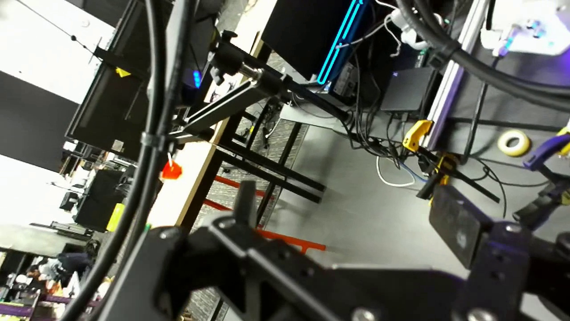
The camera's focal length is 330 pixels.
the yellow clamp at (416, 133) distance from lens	2.3 ft
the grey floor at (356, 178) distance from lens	8.0 ft
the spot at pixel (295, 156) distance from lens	10.7 ft
